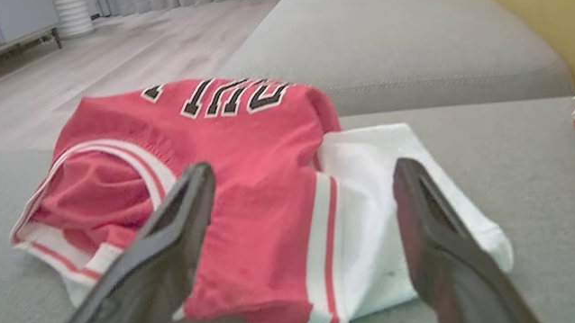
(1) Is pixel (x=296, y=100) in front of pixel (x=377, y=42), as seen from the camera? Answer yes or no.
Solution: Yes
(2) Taking depth into account, what's the distance between pixel (x=296, y=100) and pixel (x=254, y=101)? Answer in a sentence.
Solution: The distance is about 31 millimetres.
(3) Need depth of pixel (x=287, y=80) from the camera. Answer in a sentence.
Solution: The depth is 662 millimetres.
(4) Work out how far pixel (x=141, y=269) is from the camera's viewpoint. Answer in a sentence.
Solution: The camera is 73 millimetres from pixel (x=141, y=269).
